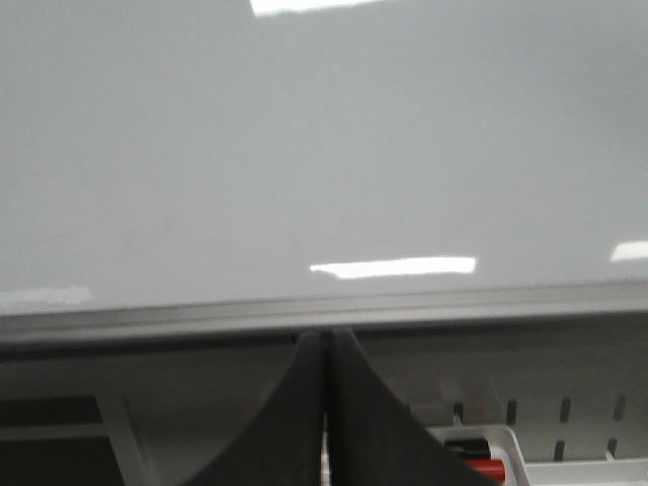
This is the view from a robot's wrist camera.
Need the farther of the surface at (139, 448) and the surface at (231, 236) from the camera.
the surface at (139, 448)
Need the farther of the surface at (388, 359) and the surface at (570, 233) from the camera.
the surface at (388, 359)
Estimate how far from the lens the surface at (269, 372) is. Use centimeters. A rough figure will do. Say it as you would aloud.
thirty-four centimetres
Checking: how far is the surface at (570, 233) from the surface at (231, 236) (centimeters)? A rough figure will do. Say it as you would aloud.
twenty centimetres
what is distance of the surface at (549, 433) to the camera
Use centimeters. A rough figure will do. Say it as you would aloud.
thirty-nine centimetres
